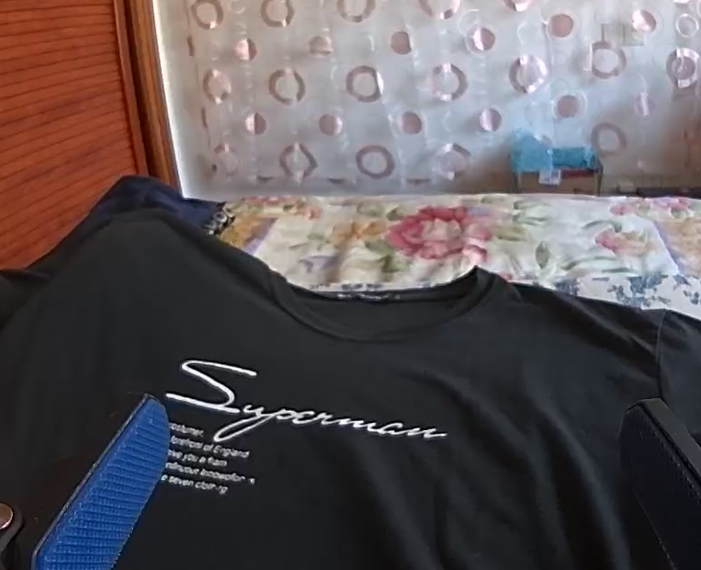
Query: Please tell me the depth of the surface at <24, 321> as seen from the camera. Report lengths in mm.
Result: 385 millimeters.
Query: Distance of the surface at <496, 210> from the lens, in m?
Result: 1.401 meters.
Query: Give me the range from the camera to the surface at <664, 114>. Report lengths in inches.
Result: 72.4 inches.
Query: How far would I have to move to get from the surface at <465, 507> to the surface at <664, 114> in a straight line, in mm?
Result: 2061 millimeters.
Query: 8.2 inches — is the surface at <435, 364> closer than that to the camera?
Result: No.
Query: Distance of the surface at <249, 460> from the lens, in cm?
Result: 34.5 centimeters.
